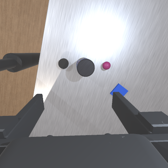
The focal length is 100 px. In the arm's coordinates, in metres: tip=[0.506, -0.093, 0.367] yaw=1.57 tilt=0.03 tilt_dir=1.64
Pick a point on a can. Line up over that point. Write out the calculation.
Can: pixel (85, 66)
Going straight down, the gripper lands at: (74, 65)
Error right in the image ≈ 0.043 m
Error up in the image ≈ 0.004 m
Image right, in the arm's axes = (cos(yaw), sin(yaw)) = (cos(1.57), sin(1.57)) = (0.001, 1.000)
Image up, in the arm's axes = (-sin(yaw), cos(yaw)) = (-1.000, 0.001)
Move = error right * image right + error up * image up = 0.043 * (0.001, 1.000) + 0.004 * (-1.000, 0.001) = (-0.004, 0.043) m
Goal = tip + move = (0.506, -0.093) + (-0.004, 0.043) = (0.502, -0.050) m
Distance to move = sqrt((-0.004)^2 + 0.043^2) = 0.043 m
Lined up to begin with (within 0.02 m)? 0.043 >= 0.02, so no
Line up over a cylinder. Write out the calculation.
Cylinder: pixel (63, 63)
Going straight down, the gripper lands at: (74, 65)
Error right in the image ≈ -0.052 m
Error up in the image ≈ 0.012 m
Image right, in the arm's axes = (cos(yaw), sin(yaw)) = (cos(1.57), sin(1.57)) = (0.001, 1.000)
Image up, in the arm's axes = (-sin(yaw), cos(yaw)) = (-1.000, 0.001)
Move = error right * image right + error up * image up = -0.052 * (0.001, 1.000) + 0.012 * (-1.000, 0.001) = (-0.012, -0.052) m
Goal = tip + move = (0.506, -0.093) + (-0.012, -0.052) = (0.494, -0.145) m
Distance to move = sqrt((-0.012)^2 + (-0.052)^2) = 0.053 m
Lined up to begin with (within 0.02 m)? 0.053 >= 0.02, so no
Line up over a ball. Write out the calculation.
Ball: pixel (106, 65)
Going straight down, the gripper lands at: (74, 65)
Error right in the image ≈ 0.153 m
Error up in the image ≈ -0.002 m
Image right, in the arm's axes = (cos(yaw), sin(yaw)) = (cos(1.57), sin(1.57)) = (0.001, 1.000)
Image up, in the arm's axes = (-sin(yaw), cos(yaw)) = (-1.000, 0.001)
Move = error right * image right + error up * image up = 0.153 * (0.001, 1.000) + (-0.002) * (-1.000, 0.001) = (0.002, 0.153) m
Goal = tip + move = (0.506, -0.093) + (0.002, 0.153) = (0.508, 0.060) m
Distance to move = sqrt(0.002^2 + 0.153^2) = 0.153 m
Lined up to begin with (within 0.02 m)? 0.153 >= 0.02, so no
